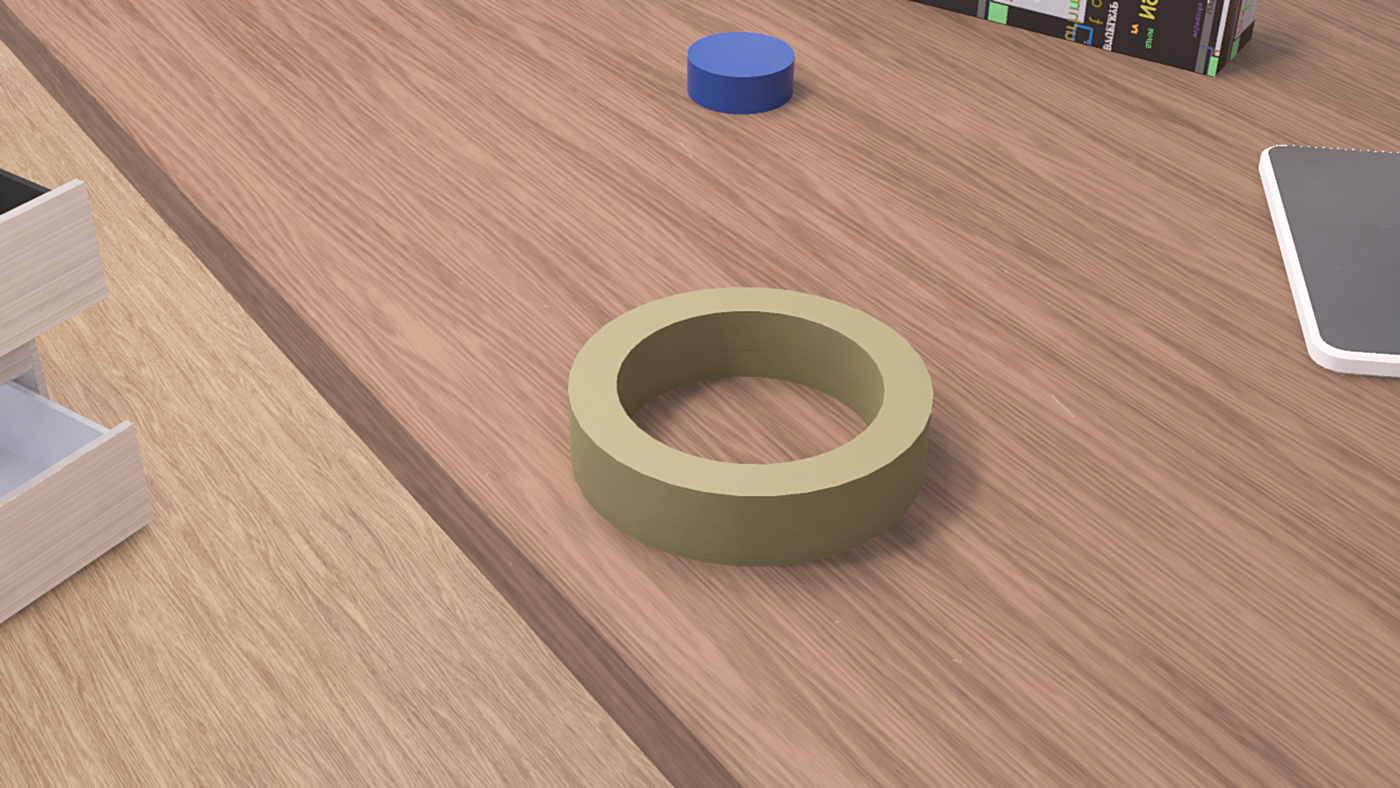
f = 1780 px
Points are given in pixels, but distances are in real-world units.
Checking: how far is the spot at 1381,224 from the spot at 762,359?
Around 23.2 centimetres.
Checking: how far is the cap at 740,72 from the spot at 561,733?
Around 111.0 centimetres.
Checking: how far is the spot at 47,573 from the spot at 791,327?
Around 147.9 centimetres.
